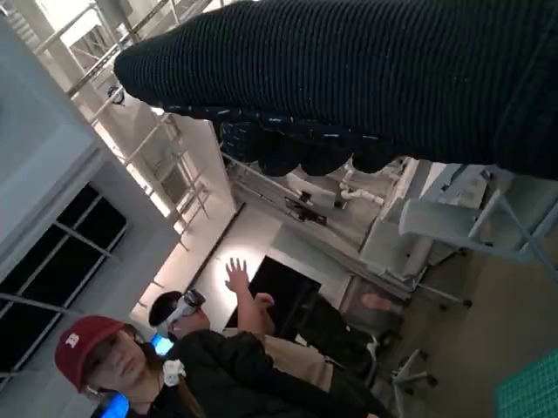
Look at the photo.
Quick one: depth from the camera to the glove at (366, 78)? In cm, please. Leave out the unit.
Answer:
6.9
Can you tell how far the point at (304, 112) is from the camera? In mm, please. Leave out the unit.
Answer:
77
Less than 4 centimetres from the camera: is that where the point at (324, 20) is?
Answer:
No
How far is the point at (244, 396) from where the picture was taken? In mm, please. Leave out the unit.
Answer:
765
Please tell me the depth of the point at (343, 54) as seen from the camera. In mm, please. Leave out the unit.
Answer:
69
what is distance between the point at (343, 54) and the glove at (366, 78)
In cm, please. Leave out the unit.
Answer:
0.7
